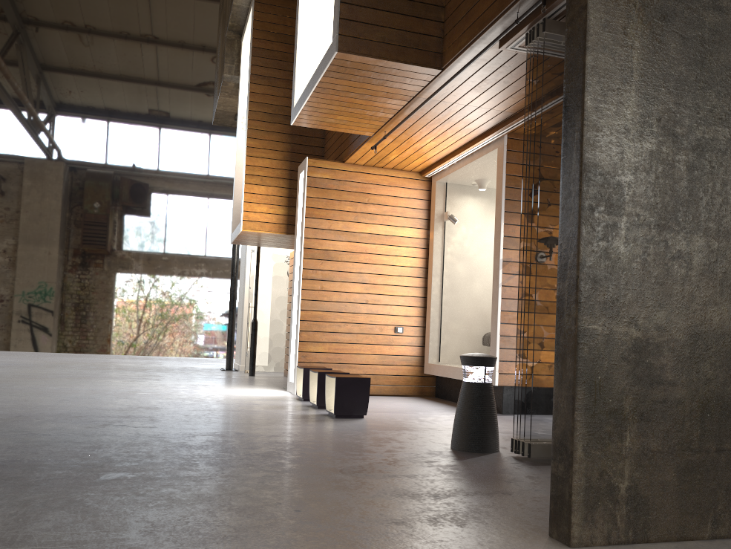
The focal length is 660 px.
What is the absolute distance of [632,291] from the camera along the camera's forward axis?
2.63 metres

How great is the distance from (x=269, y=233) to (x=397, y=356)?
104 inches

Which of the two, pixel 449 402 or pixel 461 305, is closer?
pixel 449 402

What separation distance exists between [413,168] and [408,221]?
2.34 ft

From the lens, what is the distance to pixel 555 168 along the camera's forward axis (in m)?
4.50

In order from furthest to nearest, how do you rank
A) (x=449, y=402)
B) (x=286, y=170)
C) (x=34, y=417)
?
(x=286, y=170)
(x=449, y=402)
(x=34, y=417)

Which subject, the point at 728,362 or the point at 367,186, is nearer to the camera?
the point at 728,362

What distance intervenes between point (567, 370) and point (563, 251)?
18.9 inches

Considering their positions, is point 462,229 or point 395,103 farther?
point 462,229

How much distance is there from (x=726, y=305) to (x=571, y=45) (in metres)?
1.27

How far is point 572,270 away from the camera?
2.60 meters

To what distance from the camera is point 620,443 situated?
2.56 meters

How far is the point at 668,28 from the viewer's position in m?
2.78

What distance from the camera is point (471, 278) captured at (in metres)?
9.00

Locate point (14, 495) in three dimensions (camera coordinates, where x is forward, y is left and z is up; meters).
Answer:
(2.87, 1.56, -0.98)

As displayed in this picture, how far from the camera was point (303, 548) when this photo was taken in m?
2.32

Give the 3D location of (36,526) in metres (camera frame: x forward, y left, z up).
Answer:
(2.44, 1.24, -0.95)

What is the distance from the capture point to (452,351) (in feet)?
29.0

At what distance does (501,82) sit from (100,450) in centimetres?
438

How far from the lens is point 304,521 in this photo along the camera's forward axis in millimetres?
2668

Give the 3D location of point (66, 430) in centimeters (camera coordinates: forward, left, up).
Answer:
(471, 216, -113)

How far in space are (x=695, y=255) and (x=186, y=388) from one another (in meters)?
7.01

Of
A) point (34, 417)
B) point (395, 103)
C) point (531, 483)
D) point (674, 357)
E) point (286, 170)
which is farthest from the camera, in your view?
point (286, 170)
